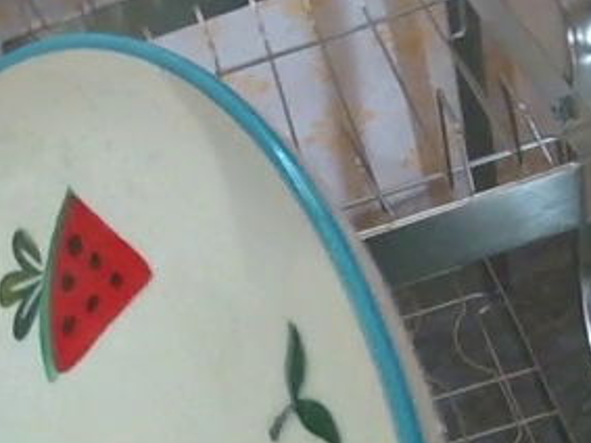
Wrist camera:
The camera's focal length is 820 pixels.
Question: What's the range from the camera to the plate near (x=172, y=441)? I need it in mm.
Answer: around 135 mm

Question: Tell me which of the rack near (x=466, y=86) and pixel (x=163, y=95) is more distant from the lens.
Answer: the rack near (x=466, y=86)

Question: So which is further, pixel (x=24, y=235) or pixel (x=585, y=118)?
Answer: pixel (x=585, y=118)

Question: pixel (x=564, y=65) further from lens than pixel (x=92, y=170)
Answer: yes

